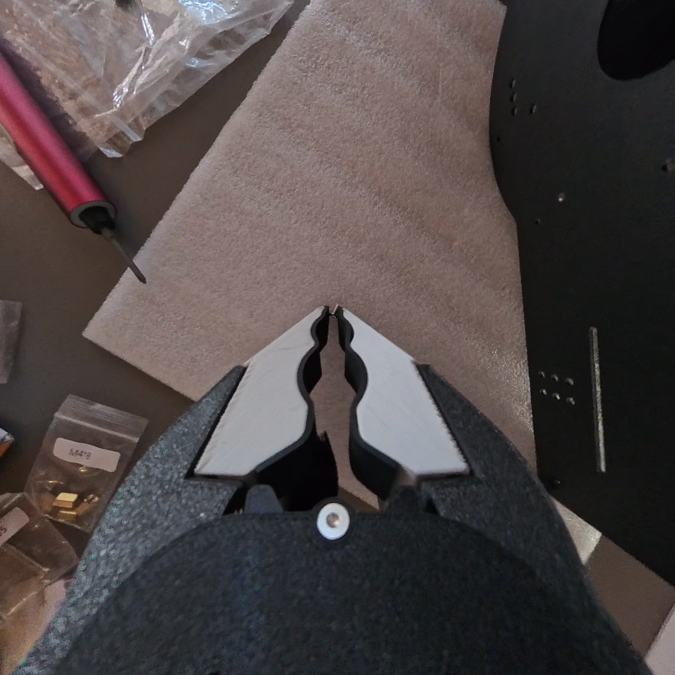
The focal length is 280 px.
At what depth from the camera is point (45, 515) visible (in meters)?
0.14

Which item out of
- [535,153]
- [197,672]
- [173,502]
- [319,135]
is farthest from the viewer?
[319,135]

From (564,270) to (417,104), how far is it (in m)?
0.12

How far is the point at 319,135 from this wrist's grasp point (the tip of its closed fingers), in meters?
0.10

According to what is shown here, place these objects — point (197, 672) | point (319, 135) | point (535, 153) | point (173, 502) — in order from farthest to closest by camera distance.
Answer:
1. point (319, 135)
2. point (535, 153)
3. point (173, 502)
4. point (197, 672)

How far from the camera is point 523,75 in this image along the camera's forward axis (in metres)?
0.13

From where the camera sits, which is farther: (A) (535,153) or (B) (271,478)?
(A) (535,153)

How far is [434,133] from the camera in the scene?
0.16 m

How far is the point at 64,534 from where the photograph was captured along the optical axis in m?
0.14

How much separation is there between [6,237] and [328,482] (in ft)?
0.68

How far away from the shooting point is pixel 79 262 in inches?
5.70

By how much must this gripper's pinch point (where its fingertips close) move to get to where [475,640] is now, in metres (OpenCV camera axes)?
(0.019, 0.056, -0.114)

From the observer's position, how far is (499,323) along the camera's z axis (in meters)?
0.17

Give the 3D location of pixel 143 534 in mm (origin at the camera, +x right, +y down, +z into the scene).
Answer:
(-36, 37, 53)

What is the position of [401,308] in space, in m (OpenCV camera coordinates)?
(0.036, -0.016, 0.160)

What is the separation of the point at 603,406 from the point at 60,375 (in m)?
0.26

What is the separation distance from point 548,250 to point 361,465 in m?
0.14

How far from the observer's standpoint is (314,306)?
0.15 meters

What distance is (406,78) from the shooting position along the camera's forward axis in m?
0.16

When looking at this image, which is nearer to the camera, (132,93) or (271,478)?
(271,478)

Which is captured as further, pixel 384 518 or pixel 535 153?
pixel 535 153

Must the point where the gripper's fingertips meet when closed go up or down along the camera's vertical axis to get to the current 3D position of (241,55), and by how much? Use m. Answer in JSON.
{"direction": "up", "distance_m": 0.136}

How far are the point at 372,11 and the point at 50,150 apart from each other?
0.585ft

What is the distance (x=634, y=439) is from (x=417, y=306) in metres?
0.10

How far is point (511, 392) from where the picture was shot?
0.547 ft

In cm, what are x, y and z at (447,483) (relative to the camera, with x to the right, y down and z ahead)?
(2.4, 3.2, 6.2)

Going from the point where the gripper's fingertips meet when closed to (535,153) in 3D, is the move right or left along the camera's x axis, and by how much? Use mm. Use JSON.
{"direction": "right", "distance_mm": 94}
